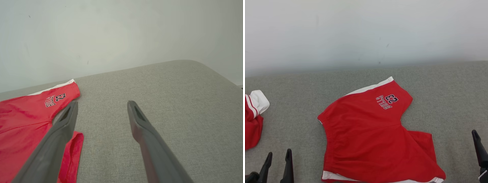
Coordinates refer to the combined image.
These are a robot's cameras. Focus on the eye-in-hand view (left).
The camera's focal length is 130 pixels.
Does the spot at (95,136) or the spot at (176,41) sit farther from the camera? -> the spot at (176,41)
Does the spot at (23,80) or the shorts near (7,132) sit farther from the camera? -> the spot at (23,80)
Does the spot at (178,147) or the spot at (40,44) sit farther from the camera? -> the spot at (40,44)
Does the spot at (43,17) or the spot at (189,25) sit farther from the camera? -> the spot at (189,25)
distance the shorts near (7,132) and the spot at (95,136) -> 19 cm
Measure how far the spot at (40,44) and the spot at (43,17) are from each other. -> 12 cm
